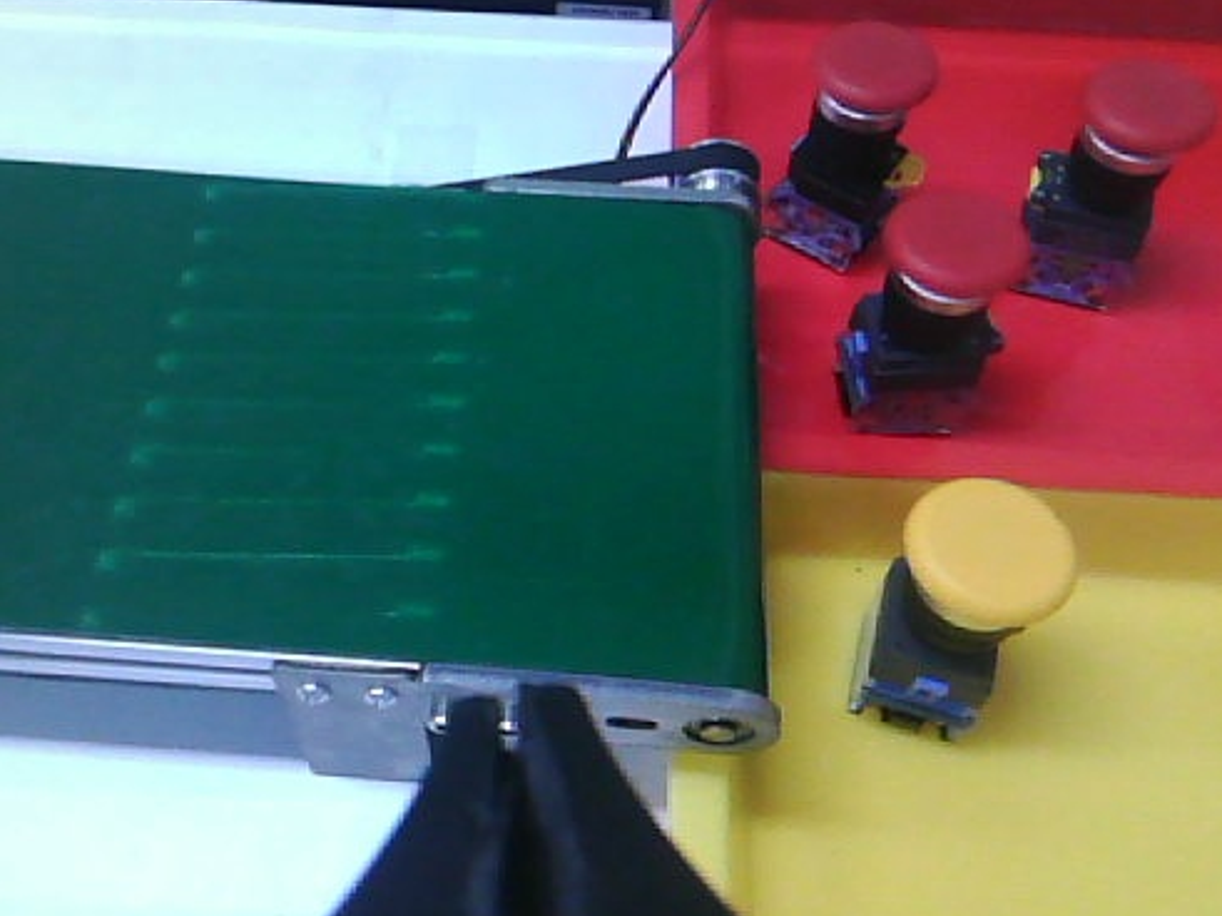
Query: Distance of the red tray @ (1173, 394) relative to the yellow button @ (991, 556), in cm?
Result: Measured point to point, the yellow button @ (991, 556) and the red tray @ (1173, 394) are 16.5 centimetres apart.
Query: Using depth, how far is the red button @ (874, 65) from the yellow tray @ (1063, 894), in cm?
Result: The red button @ (874, 65) and the yellow tray @ (1063, 894) are 24.0 centimetres apart.
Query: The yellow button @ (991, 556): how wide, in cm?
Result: The true width of the yellow button @ (991, 556) is 3.7 centimetres.
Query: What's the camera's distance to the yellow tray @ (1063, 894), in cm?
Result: The scene depth at the yellow tray @ (1063, 894) is 31.3 centimetres.
